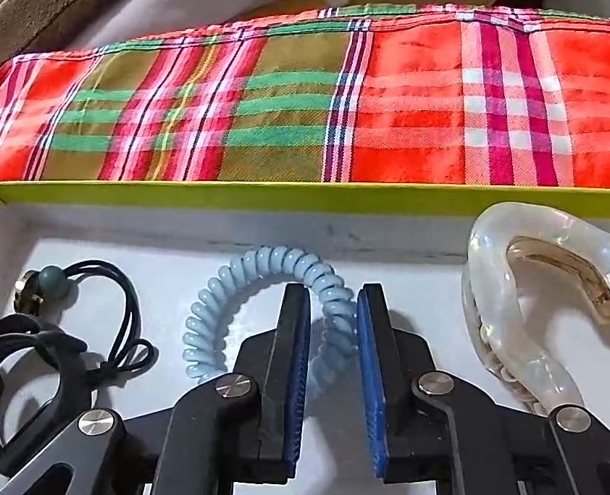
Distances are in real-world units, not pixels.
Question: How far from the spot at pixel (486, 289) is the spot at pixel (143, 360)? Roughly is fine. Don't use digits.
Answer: One hundred eleven millimetres.

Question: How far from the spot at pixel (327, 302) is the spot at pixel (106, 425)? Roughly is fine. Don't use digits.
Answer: Seventy-six millimetres.

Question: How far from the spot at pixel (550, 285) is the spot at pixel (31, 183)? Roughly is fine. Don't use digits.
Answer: One hundred ninety-three millimetres.

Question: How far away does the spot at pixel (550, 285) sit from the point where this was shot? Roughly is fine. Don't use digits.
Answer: One hundred twenty-two millimetres.

